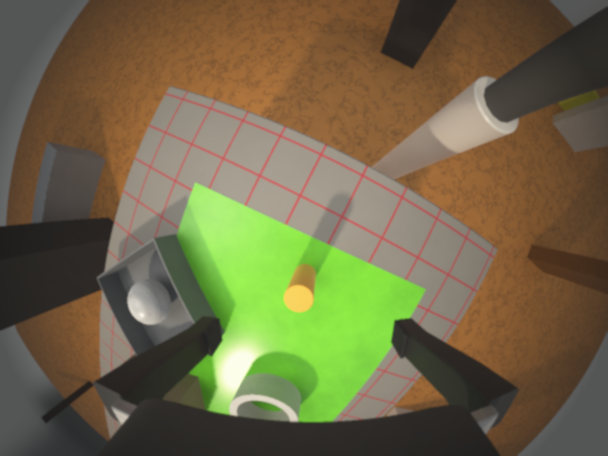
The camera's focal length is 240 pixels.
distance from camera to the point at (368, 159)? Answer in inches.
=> 45.7 inches.
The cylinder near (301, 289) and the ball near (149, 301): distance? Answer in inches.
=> 7.7 inches.
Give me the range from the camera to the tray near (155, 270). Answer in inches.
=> 11.4 inches.
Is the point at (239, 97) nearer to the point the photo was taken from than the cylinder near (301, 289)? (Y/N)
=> N.
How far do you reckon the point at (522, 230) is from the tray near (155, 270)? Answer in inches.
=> 73.8 inches.
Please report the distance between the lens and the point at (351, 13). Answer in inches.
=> 42.4 inches.
